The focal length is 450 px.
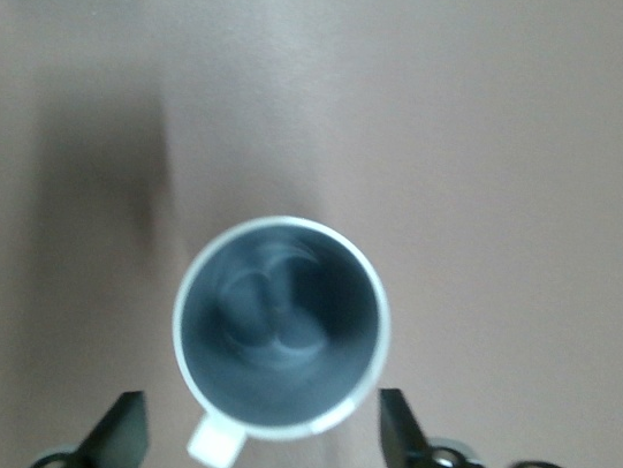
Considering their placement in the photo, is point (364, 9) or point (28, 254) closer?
point (28, 254)

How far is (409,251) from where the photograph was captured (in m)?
0.269

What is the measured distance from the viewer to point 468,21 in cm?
28.5

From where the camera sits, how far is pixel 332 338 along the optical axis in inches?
9.53

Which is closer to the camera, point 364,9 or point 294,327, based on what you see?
point 294,327

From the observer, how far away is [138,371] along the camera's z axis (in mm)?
250

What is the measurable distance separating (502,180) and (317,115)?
12.1 cm

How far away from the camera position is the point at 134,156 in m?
0.260

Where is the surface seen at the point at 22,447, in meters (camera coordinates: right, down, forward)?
(-0.162, 0.120, 0.240)

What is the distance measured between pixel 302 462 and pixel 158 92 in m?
0.234

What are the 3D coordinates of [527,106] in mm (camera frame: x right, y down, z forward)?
(135, -80, 283)

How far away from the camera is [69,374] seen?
0.806ft

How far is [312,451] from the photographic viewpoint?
0.255 meters

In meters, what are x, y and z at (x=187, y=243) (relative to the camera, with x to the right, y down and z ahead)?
(-0.073, 0.006, 0.258)

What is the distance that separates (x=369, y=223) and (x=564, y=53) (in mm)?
167

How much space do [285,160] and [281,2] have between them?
0.100 meters

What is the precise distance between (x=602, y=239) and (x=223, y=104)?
247mm

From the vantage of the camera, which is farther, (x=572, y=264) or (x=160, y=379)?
(x=572, y=264)

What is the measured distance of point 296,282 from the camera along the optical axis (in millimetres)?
247

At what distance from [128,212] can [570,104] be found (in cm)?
28.0

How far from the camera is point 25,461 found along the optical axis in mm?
238
